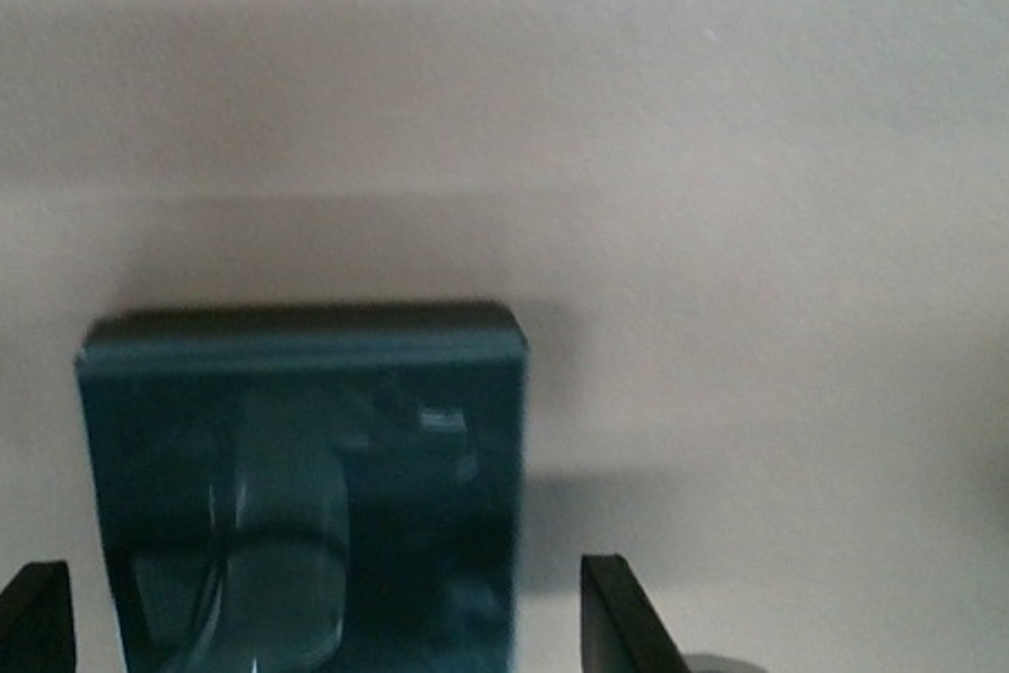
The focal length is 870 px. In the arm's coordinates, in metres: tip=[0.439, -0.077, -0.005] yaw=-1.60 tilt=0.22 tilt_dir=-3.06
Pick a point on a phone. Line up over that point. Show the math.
Phone: at (301, 515)
Where the gripper would land: (327, 573)
Gap right in the picture ≈ -0.003 m
Gap up in the picture ≈ 0.024 m
Picture right, in the arm's axes = (cos(yaw), sin(yaw)) = (cos(-1.60), sin(-1.60)) = (-0.029, -1.000)
Picture up, in the arm's axes = (-sin(yaw), cos(yaw)) = (1.000, -0.029)
Move = gap right × picture right + gap up × picture up = -0.003 × (-0.029, -1.000) + 0.024 × (1.000, -0.029) = (0.024, 0.002) m
Goal = tip + move = (0.439, -0.077) + (0.024, 0.002) = (0.463, -0.075) m
Distance to move = √(0.024² + 0.002²) = 0.024 m
Lined up before moving (within 0.02 m)? 0.024 ≥ 0.02, so no
